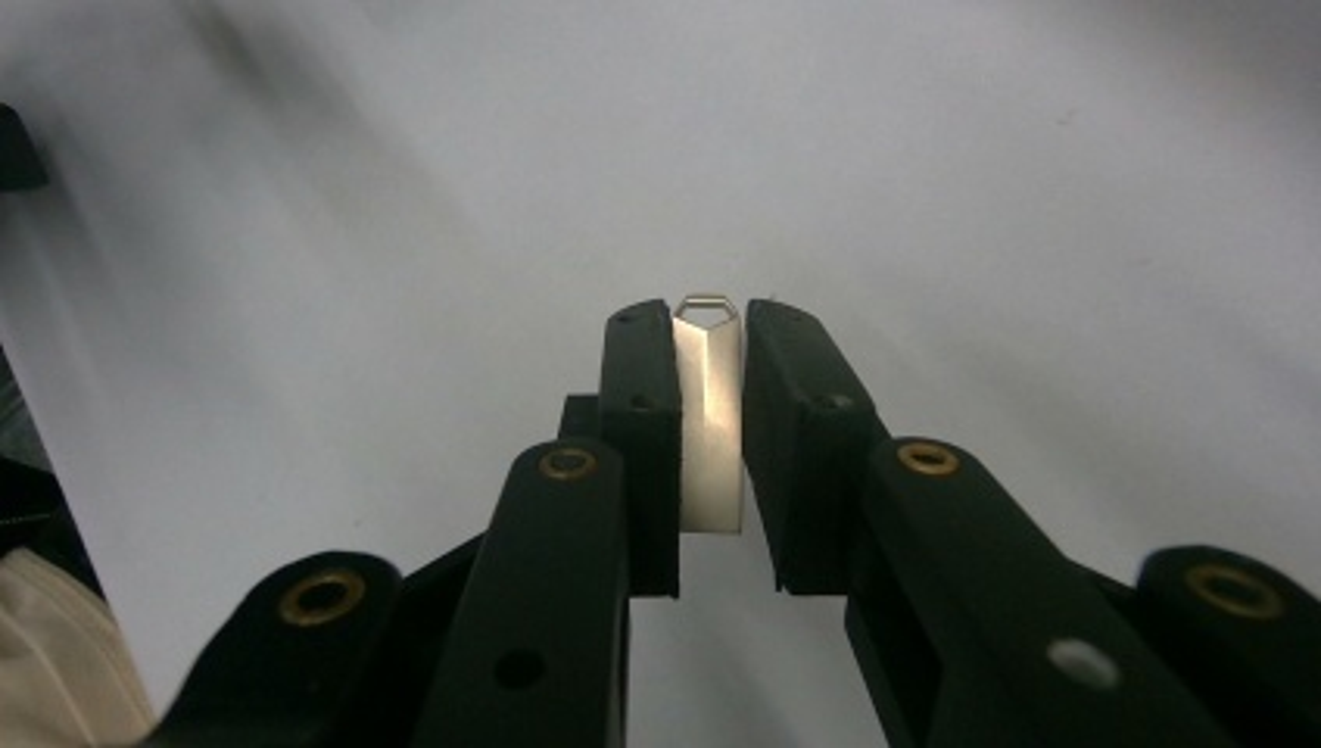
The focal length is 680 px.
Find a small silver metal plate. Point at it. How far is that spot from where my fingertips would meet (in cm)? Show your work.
Where the fingertips would meet: pixel (713, 413), depth ~ 11.2 cm
Small silver metal plate: pixel (708, 344), depth ~ 9.4 cm
Forward = object depth - fingertip depth = 9.4 - 11.2 = -1.8 cm
Right of the fingertips ~ -0.2 cm
Down from the fingertips ~ -1.1 cm
Total distance = sqrt(forward**2 + right**2 + down**2) = sqrt((-1.8)**2 + (-0.2)**2 + (-1.1)**2) = 2.1 cm
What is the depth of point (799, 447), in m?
0.08
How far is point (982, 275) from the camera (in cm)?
13.9
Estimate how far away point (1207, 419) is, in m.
0.12
